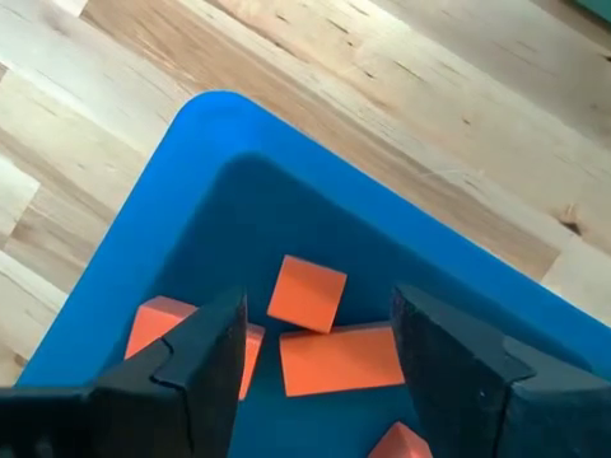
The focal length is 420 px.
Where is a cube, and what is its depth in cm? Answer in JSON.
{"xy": [308, 290], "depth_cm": 19.3}
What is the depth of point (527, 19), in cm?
21.7
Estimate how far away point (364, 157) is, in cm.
22.2
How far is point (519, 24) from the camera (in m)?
0.217
